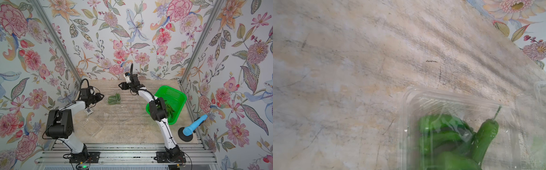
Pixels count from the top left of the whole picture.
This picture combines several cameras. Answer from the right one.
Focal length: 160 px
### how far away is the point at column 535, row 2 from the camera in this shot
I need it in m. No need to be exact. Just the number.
0.31

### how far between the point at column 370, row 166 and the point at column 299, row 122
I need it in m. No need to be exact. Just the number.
0.07

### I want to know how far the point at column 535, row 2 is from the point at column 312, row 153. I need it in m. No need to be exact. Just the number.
0.44

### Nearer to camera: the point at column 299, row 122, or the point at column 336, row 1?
point at column 299, row 122

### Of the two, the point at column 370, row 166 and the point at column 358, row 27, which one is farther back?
point at column 358, row 27

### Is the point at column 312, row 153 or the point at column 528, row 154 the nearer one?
point at column 312, row 153

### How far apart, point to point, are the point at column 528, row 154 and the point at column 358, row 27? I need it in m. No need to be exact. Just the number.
0.40

